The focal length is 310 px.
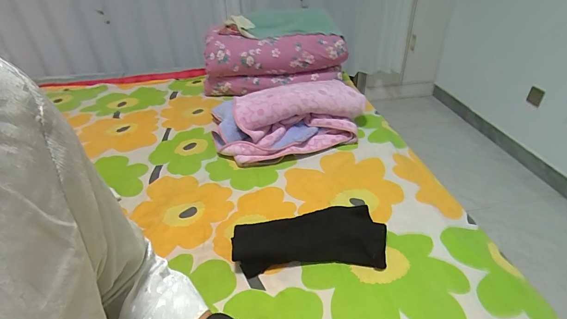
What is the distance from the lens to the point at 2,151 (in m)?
0.17

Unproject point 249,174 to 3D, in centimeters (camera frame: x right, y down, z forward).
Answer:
(-10.8, 4.8, 100.1)

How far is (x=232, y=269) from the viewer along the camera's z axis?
0.71 meters

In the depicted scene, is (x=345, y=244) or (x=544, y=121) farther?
(x=544, y=121)

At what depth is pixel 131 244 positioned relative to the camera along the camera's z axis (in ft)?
1.03

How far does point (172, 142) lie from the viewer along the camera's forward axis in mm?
1180

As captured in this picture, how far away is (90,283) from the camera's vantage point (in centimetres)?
21.6

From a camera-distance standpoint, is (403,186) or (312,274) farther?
(403,186)

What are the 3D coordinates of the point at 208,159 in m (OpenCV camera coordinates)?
(-0.256, -0.001, 1.060)

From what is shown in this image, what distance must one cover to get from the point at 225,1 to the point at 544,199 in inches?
86.30

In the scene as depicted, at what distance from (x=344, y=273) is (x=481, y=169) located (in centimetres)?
147.0

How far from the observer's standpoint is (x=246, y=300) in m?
0.65

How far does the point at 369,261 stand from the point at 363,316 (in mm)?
126

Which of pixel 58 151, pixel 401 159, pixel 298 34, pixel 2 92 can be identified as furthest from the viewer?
pixel 298 34

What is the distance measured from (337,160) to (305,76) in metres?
0.55

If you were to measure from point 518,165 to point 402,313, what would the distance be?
156.2 centimetres

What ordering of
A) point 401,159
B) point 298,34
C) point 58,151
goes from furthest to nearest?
point 298,34
point 401,159
point 58,151

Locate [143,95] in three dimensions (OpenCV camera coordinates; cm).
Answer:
(-69.9, -31.9, 155.0)

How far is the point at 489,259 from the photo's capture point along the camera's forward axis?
2.282 ft

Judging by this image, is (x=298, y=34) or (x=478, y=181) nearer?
(x=298, y=34)

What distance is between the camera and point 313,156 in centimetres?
106.6

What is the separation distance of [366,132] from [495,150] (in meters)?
1.18

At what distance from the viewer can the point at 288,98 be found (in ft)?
3.51
